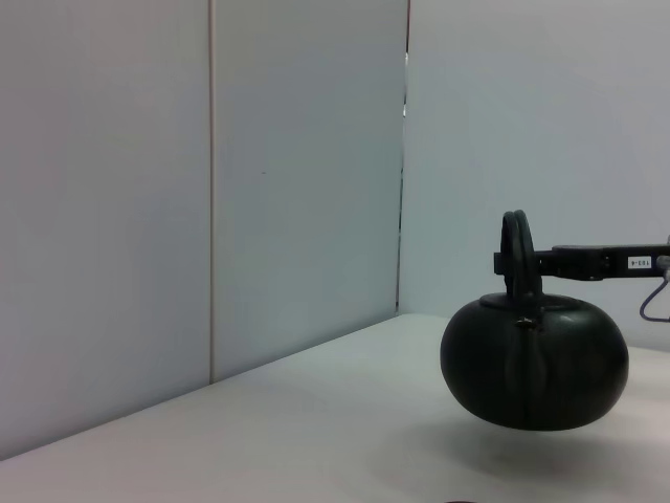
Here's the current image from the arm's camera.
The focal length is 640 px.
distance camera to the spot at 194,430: 20.6 inches
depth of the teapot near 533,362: 15.7 inches
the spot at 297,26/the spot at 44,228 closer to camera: The spot at 44,228
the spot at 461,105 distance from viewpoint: 35.4 inches
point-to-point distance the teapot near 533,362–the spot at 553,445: 5.5 inches
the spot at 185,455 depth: 18.8 inches
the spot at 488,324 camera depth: 16.7 inches
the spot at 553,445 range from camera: 19.7 inches
